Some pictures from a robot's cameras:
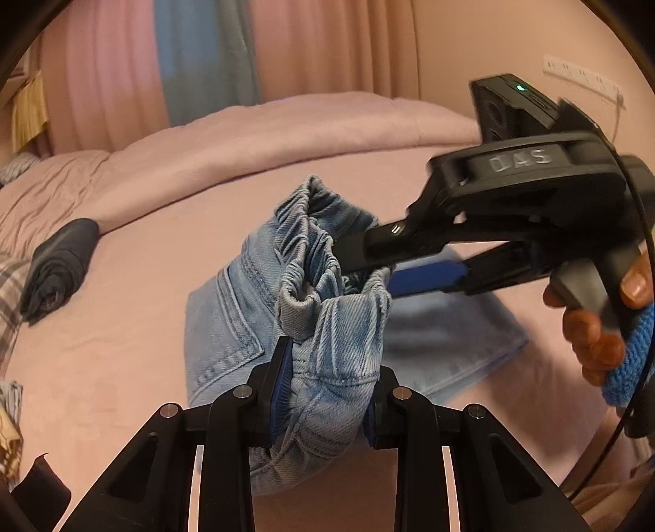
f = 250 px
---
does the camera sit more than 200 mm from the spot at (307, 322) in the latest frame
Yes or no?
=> no
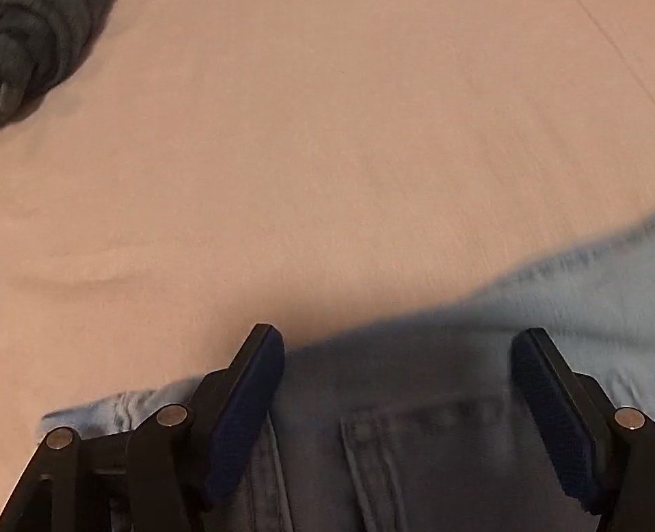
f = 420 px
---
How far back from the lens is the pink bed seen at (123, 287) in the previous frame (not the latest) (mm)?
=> 269 mm
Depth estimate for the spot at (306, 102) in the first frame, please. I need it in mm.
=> 862 mm
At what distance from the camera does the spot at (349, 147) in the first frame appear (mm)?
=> 524 mm
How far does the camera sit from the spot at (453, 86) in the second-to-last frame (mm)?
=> 898 mm
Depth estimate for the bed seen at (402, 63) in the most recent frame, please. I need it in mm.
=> 177 mm
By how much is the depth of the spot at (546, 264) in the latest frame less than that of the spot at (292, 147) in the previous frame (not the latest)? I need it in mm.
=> 366 mm
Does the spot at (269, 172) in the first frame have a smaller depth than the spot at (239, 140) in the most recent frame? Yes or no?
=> no
